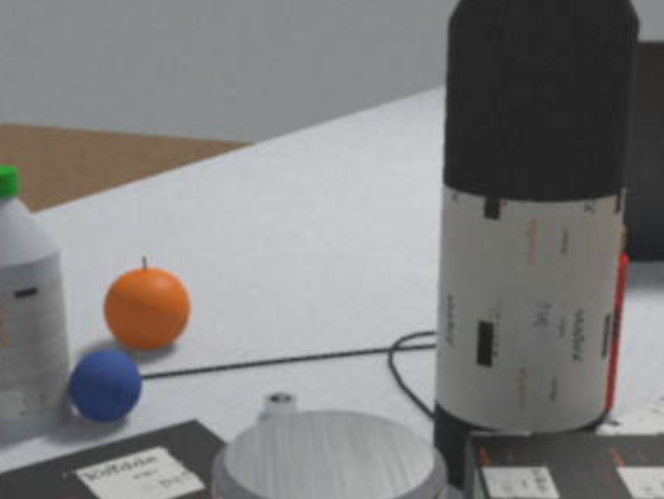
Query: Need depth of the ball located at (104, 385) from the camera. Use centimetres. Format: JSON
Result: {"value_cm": 56}
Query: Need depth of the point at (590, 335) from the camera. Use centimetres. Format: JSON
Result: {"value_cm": 48}
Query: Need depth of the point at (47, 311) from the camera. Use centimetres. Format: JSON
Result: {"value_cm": 55}
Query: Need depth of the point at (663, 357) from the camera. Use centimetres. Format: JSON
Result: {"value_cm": 68}
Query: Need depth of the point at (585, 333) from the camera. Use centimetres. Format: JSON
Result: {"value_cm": 47}
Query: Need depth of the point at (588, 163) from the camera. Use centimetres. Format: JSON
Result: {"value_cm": 45}
